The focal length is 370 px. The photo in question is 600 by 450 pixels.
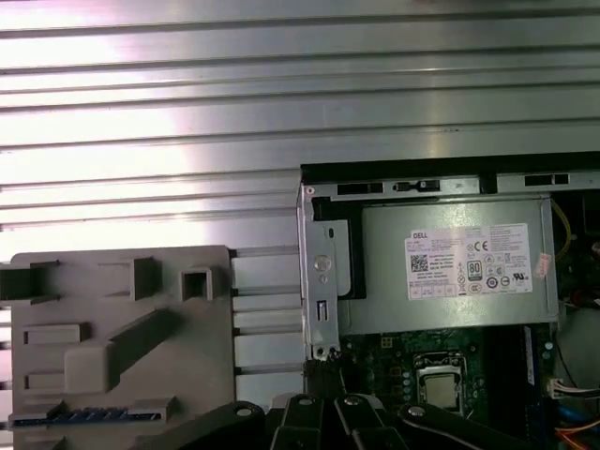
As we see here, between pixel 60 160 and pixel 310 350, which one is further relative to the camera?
pixel 60 160

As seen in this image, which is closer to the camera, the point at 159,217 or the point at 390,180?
the point at 390,180

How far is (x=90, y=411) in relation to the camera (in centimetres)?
35.5

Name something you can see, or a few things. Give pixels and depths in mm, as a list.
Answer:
- grey fixture (113, 320): 367 mm
- ram (89, 412): 352 mm

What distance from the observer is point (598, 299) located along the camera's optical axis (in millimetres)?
308

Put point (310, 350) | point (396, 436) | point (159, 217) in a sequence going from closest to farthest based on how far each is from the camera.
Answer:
point (396, 436) → point (310, 350) → point (159, 217)

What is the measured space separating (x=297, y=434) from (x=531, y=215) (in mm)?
205

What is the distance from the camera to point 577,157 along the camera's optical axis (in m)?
0.217

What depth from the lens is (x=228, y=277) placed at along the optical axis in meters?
0.373

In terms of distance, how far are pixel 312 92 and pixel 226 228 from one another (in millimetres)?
167

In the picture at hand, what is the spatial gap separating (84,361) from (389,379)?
0.870ft

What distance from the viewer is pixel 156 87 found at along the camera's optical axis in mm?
384

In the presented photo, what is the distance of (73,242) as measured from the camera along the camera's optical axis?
14.78 inches

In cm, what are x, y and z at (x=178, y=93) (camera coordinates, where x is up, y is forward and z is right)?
(14.2, 38.4, -12.5)

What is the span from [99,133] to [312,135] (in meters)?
0.220

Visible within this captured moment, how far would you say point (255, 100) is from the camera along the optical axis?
385 mm

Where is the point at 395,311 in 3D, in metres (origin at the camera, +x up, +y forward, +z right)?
(-0.049, 0.223, 0.058)

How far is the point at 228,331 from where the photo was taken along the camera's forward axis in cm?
37.1
